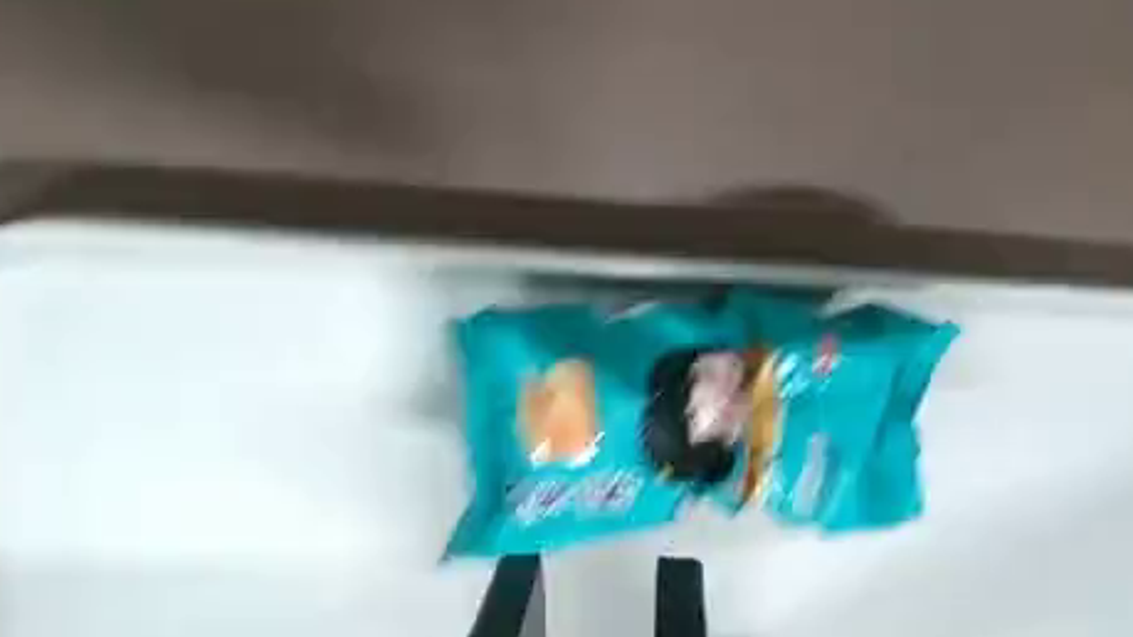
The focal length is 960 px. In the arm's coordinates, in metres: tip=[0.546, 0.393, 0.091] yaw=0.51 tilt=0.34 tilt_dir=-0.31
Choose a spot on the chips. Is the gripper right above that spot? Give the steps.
Chips: at (689, 425)
Spot straight below the gripper: (561, 445)
Offset right in the image ≈ 0.028 m
Offset up in the image ≈ 0.001 m
Image right, in the arm's axes = (cos(yaw), sin(yaw)) = (cos(0.51), sin(0.51)) = (0.873, 0.488)
Image up, in the arm's axes = (-sin(yaw), cos(yaw)) = (-0.488, 0.873)
Move = offset right · image right + offset up · image up = 0.028 · (0.873, 0.488) + 0.001 · (-0.488, 0.873) = (0.024, 0.015) m
Goal = tip + move = (0.546, 0.393) + (0.024, 0.015) = (0.570, 0.408) m
Distance to move = √(0.024² + 0.015²) = 0.028 m
Lined up (within 0.02 m)? 0.028 ≥ 0.02, so no
